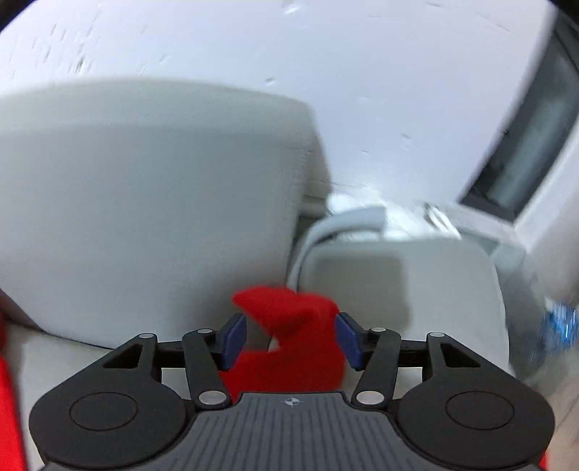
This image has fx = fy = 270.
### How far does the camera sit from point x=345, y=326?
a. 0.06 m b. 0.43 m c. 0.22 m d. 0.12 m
d. 0.12 m

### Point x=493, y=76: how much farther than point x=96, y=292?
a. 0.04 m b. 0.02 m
a. 0.04 m

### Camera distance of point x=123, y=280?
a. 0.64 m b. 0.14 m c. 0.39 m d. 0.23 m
d. 0.23 m

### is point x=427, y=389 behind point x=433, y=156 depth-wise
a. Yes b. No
b. No

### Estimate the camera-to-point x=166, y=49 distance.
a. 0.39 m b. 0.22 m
b. 0.22 m

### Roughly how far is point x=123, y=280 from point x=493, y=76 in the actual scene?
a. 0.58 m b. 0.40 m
a. 0.58 m

